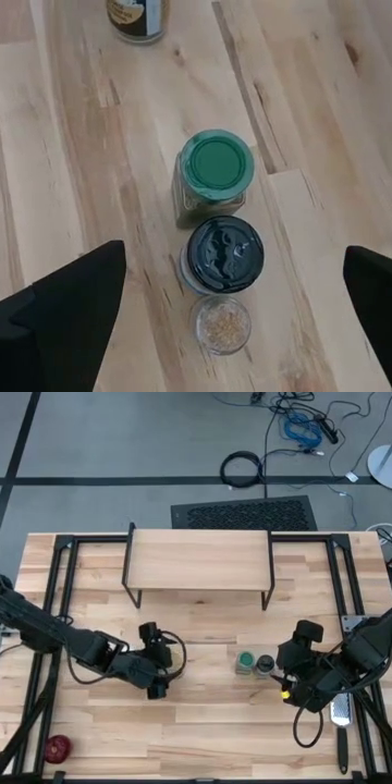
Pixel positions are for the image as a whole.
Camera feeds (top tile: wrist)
how much to nudge the hand left or right for the green lid located at (218,164)
Answer in m.
Left: 0.002 meters.
